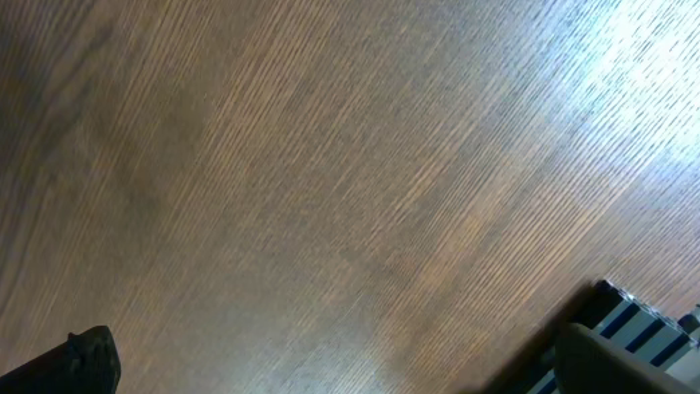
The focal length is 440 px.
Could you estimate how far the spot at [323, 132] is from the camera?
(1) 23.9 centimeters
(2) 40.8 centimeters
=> 1
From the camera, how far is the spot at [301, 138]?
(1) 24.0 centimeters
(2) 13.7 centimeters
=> 1
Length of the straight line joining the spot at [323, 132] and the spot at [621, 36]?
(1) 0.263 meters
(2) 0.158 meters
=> 2
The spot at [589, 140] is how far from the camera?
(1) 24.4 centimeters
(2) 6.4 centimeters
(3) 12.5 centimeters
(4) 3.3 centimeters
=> 1
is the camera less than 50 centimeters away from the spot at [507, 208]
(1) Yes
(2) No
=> 1
